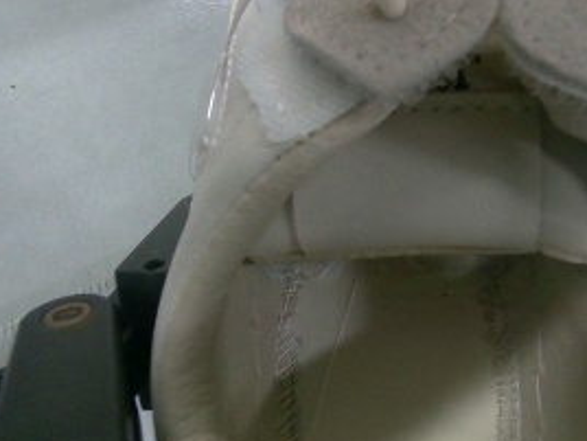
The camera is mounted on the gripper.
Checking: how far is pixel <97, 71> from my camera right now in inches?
about 6.9 in
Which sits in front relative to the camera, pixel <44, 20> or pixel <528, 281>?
pixel <528, 281>
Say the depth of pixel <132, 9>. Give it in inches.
about 7.3 in
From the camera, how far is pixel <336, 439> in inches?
about 3.9 in
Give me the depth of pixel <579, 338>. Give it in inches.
about 2.4 in
